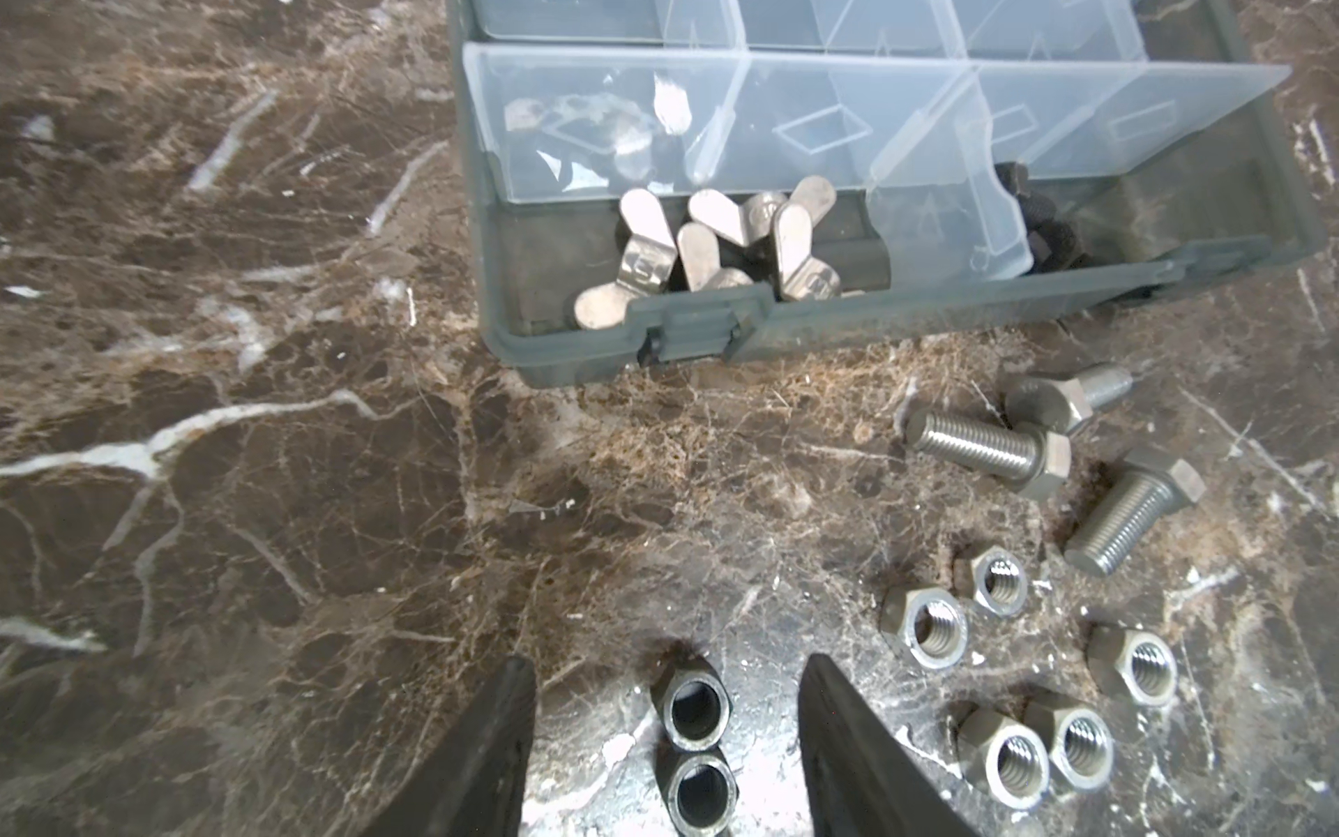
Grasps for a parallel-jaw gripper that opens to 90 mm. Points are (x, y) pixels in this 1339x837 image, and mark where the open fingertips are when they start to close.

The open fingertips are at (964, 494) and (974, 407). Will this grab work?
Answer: Yes

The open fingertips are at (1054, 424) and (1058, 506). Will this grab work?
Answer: No

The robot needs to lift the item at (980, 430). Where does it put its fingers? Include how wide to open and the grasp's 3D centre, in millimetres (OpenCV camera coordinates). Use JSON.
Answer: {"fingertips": [[966, 394], [968, 506]], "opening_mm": 40, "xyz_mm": [115, 12, 177]}

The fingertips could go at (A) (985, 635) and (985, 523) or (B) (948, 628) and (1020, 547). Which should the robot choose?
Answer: A

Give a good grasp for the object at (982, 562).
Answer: [[976, 522], [989, 635]]

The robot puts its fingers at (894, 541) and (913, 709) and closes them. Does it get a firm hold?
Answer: Yes

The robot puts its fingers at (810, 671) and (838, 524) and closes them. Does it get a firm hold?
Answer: No

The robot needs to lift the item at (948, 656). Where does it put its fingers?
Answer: [[905, 697], [923, 551]]

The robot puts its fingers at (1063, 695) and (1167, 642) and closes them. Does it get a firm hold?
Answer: No

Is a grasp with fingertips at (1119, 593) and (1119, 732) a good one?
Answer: Yes

